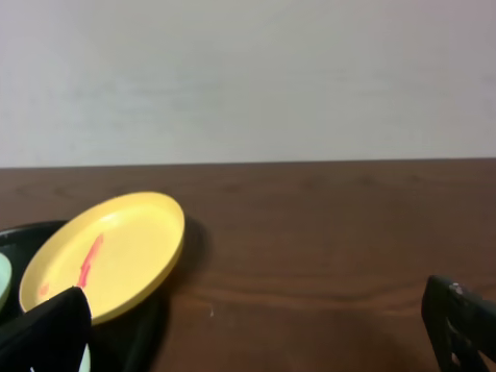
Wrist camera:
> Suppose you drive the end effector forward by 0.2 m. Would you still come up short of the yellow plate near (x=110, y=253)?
Yep.
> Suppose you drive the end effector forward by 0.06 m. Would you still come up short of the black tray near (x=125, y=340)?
Yep.
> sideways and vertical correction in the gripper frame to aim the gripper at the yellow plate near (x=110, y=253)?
0.156 m left, 0.159 m down.
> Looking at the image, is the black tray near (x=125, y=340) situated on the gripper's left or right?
Left.
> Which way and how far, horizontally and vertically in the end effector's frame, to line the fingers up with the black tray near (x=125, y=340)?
0.108 m left, 0.176 m down.
